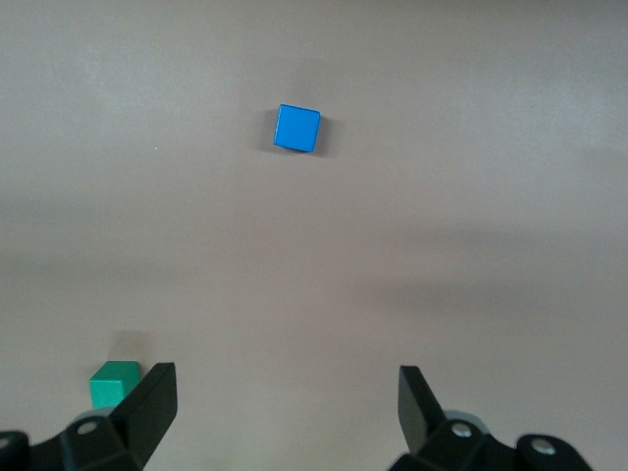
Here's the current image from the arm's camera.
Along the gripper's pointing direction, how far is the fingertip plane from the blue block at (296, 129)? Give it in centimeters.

31

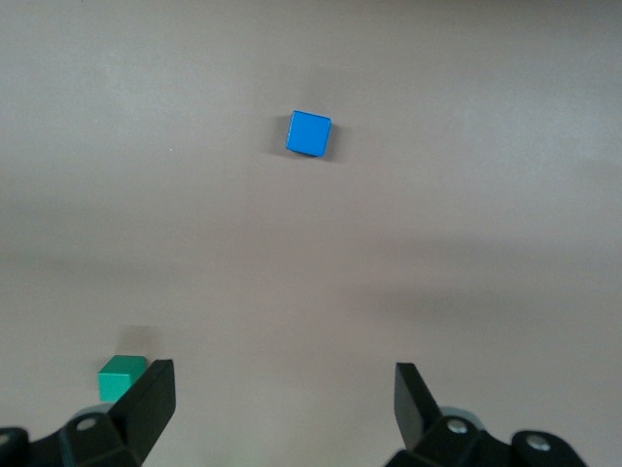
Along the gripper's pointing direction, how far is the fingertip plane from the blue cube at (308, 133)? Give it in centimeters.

33

